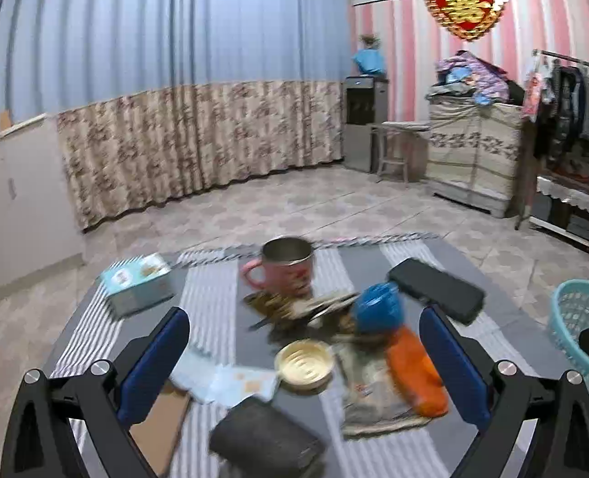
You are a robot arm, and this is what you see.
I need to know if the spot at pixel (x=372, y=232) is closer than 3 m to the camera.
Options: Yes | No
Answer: Yes
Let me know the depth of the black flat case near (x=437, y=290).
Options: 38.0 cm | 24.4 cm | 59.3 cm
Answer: 38.0 cm
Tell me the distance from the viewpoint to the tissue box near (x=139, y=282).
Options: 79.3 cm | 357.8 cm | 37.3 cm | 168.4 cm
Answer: 37.3 cm
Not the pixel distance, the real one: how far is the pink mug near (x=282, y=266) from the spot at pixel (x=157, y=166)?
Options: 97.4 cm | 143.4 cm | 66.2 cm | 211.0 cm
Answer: 211.0 cm
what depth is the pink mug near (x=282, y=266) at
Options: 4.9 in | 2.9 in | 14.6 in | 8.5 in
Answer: 14.6 in
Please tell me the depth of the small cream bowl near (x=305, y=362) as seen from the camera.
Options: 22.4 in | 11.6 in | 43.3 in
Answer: 11.6 in
